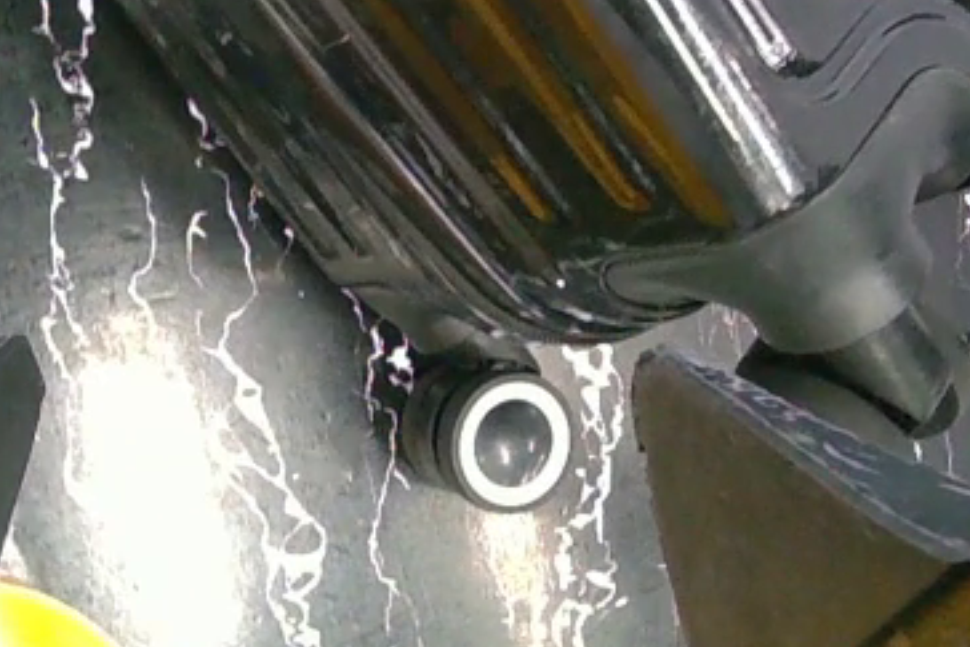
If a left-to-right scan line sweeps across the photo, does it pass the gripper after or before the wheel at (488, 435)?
Before.
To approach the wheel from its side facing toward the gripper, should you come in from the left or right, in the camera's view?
Left.
